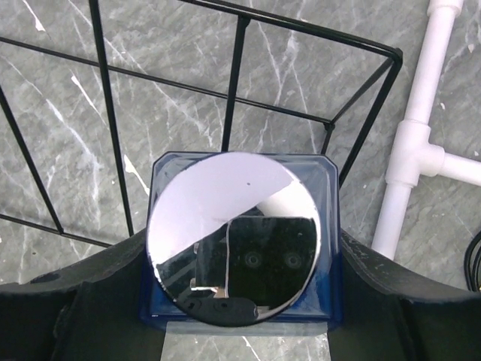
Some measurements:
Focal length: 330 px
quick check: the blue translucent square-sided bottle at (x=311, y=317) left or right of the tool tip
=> right
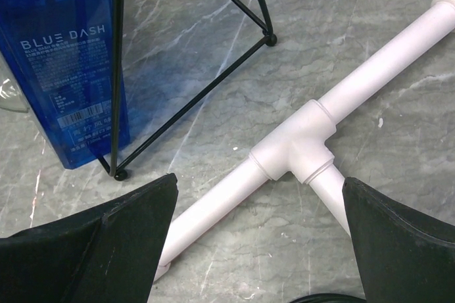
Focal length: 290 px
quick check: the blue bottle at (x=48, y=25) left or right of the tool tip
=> left
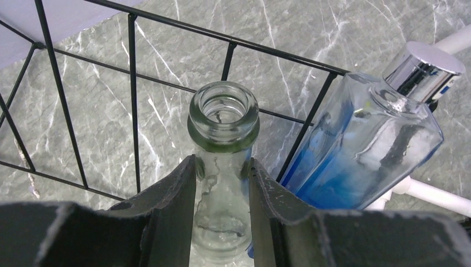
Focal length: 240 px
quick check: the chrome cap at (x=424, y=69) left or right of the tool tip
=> right
